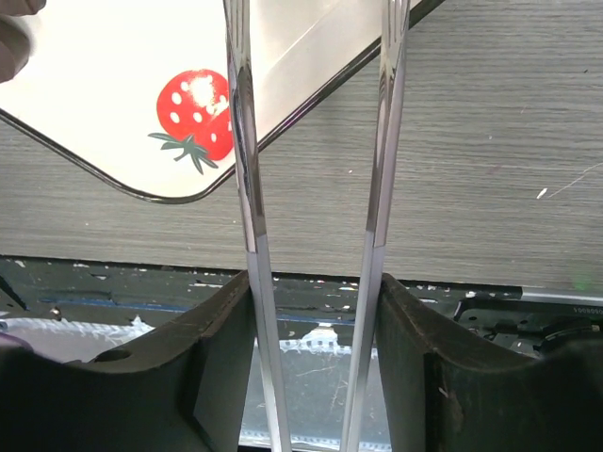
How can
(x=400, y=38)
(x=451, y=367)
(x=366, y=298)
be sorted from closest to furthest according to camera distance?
(x=451, y=367) < (x=400, y=38) < (x=366, y=298)

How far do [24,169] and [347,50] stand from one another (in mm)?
227

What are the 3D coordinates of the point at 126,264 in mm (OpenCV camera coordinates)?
(-146, 32, 349)

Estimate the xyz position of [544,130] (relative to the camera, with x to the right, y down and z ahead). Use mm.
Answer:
(122, -48, 199)

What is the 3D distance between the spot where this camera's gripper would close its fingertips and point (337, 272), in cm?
16.9

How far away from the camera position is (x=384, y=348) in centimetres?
11.9

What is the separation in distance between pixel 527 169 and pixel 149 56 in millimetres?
203

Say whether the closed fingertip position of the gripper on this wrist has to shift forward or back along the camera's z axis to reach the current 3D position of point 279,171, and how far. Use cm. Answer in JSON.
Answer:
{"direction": "forward", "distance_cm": 9.6}

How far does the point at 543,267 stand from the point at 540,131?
0.12 metres

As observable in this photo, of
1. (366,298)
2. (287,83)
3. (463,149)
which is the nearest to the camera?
(366,298)

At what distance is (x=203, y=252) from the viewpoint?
318 millimetres

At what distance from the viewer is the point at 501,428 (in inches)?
1.98

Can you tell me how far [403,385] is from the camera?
0.09m

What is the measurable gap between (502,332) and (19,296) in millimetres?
453

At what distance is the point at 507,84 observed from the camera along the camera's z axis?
184 millimetres

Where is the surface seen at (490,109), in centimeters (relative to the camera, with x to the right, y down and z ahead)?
(9.3, -5.7, 19.5)

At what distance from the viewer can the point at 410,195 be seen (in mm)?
244

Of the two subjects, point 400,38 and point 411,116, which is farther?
point 411,116

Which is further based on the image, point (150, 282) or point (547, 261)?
point (150, 282)

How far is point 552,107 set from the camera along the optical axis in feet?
0.62

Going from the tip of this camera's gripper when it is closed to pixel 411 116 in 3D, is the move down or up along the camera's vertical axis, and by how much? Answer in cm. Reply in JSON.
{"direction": "up", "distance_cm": 7.5}

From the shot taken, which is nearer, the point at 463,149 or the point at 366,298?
the point at 366,298

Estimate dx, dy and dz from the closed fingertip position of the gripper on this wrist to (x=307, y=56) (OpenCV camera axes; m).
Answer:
(-0.002, -0.095, 0.032)

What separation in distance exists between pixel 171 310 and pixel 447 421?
36.0cm

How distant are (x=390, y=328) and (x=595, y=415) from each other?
77 millimetres

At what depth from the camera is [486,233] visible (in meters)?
0.26

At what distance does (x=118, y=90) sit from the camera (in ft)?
0.69
